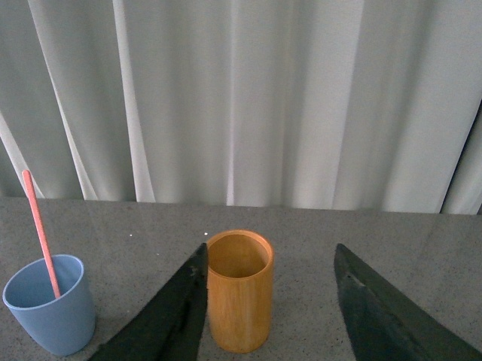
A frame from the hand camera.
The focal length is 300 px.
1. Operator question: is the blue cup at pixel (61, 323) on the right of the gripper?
No
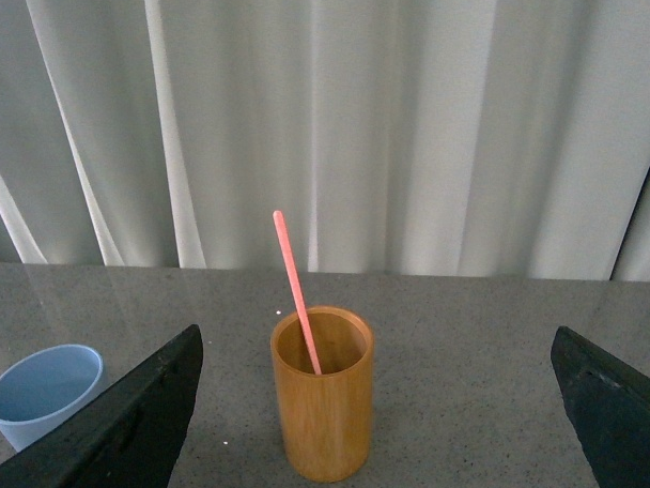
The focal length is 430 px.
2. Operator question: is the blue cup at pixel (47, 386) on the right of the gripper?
No
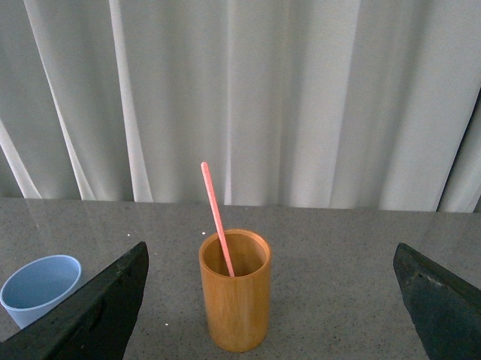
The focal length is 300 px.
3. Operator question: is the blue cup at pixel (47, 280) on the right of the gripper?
No
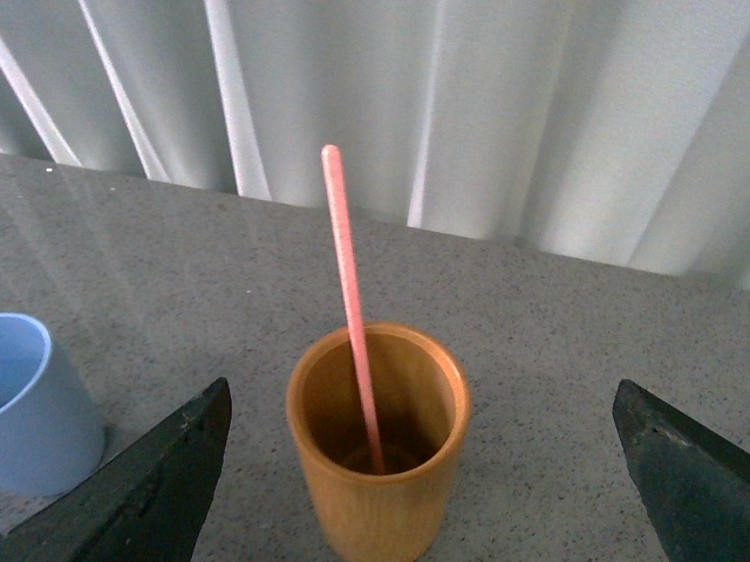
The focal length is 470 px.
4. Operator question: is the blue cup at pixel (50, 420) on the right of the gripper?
No
